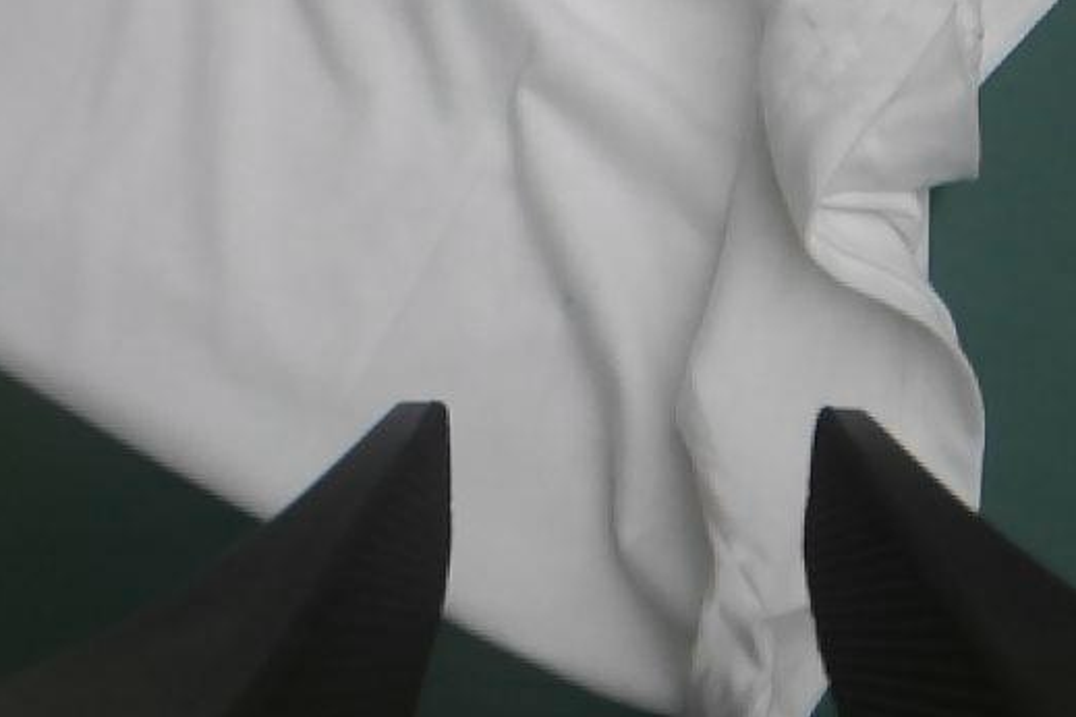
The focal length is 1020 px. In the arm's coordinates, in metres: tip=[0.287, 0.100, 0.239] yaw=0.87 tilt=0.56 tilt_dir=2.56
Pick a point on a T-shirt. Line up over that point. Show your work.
T-shirt: at (372, 112)
Spot straight below the gripper: (657, 442)
Offset right in the image ~ -0.085 m
Offset up in the image ~ 0.092 m
Image right, in the arm's axes = (cos(yaw), sin(yaw)) = (cos(0.87), sin(0.87)) = (0.645, 0.764)
Image up, in the arm's axes = (-sin(yaw), cos(yaw)) = (-0.764, 0.645)
Move = offset right * image right + offset up * image up = -0.085 * (0.645, 0.764) + 0.092 * (-0.764, 0.645) = (-0.125, -0.006) m
New position = tip + move = (0.287, 0.100) + (-0.125, -0.006) = (0.162, 0.094) m
Length of the move = sqrt((-0.125)**2 + (-0.006)**2) = 0.125 m
Lined up before moving (within 0.02 m)? 0.125 >= 0.02, so no
